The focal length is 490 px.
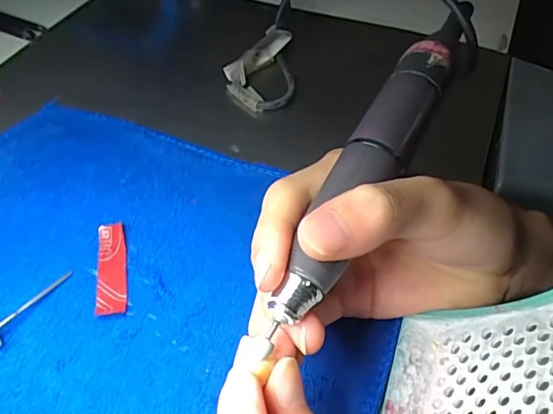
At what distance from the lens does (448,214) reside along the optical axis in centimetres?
18.4

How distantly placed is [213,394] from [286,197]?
9.7cm

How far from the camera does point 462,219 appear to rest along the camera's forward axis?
7.47 inches

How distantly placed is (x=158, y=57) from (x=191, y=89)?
0.186ft

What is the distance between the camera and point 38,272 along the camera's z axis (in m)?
0.26

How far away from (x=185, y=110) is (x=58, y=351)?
185 millimetres

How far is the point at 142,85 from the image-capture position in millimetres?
372

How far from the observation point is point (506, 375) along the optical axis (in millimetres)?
192

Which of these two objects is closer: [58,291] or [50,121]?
[58,291]

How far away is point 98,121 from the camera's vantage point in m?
0.34

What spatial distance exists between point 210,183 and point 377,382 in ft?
0.49

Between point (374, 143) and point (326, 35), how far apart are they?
25.6 cm

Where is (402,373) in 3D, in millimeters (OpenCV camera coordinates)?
(56, 74, 219)

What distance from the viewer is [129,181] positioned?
301mm

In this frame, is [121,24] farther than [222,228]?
Yes

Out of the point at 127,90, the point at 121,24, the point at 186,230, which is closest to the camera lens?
the point at 186,230

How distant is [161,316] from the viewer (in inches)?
9.54

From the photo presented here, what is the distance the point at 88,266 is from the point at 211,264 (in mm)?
63

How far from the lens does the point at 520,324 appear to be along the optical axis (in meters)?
0.20

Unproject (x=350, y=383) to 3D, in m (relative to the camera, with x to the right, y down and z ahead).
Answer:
(0.034, 0.080, 0.224)

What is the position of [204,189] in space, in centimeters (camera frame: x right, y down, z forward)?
(-4.3, -1.0, 29.6)

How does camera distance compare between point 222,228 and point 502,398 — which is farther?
point 222,228

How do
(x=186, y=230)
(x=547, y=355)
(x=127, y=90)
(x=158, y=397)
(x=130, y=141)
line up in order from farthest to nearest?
(x=127, y=90) → (x=130, y=141) → (x=186, y=230) → (x=158, y=397) → (x=547, y=355)
